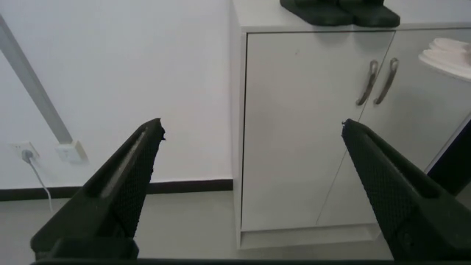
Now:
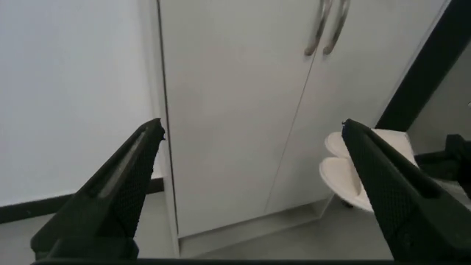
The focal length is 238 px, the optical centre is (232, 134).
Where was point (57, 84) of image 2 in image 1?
[171, 104]
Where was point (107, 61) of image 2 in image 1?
[205, 90]
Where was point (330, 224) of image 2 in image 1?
[383, 250]
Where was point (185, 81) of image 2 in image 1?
[262, 120]
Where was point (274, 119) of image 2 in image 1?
[328, 149]
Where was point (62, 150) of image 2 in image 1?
[166, 149]
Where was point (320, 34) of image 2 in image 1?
[370, 90]
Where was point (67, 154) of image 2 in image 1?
[168, 153]
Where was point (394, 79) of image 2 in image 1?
[454, 123]
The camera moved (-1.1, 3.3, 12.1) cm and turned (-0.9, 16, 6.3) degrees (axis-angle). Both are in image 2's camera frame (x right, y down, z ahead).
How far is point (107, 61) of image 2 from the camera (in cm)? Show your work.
In image 1: (205, 90)
Lens distortion: small
With the camera's turn undone = (205, 90) rotated by (0.9, -16, -6.3) degrees = (128, 90)
Parallax in y = 90 − 61 = 29 px
Pixels from centre = 90 − 134 = -44 px
Depth = (focal length × move down − pixels from centre × move ahead) / parallax = (238 × 3.3 − (-44) × 12.1) / 29 = (785.4 − (-532.4)) / 29 = 1317.8 / 29 = 45.4 cm
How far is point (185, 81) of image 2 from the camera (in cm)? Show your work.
In image 1: (262, 120)
Lens distortion: small
With the camera's turn undone = (262, 120) rotated by (0.9, -16, -6.3) degrees = (193, 117)
Parallax in y = 117 − 81 = 36 px
Pixels from centre = 117 − 134 = -17 px
Depth = (focal length × move down − pixels from centre × move ahead) / parallax = (238 × 3.3 − (-17) × 12.1) / 36 = (785.4 − (-205.7)) / 36 = 991.1 / 36 = 27.5 cm
